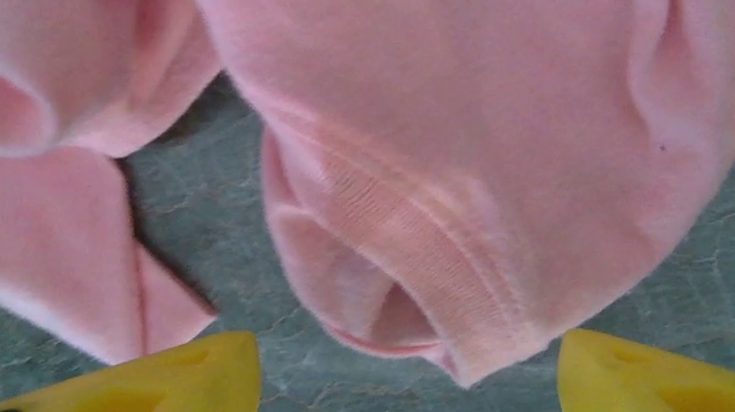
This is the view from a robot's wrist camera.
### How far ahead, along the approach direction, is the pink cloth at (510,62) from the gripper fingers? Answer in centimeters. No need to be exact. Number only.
3

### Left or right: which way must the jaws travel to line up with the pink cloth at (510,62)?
right

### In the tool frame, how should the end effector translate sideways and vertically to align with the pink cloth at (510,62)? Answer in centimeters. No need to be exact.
2 right, 5 up

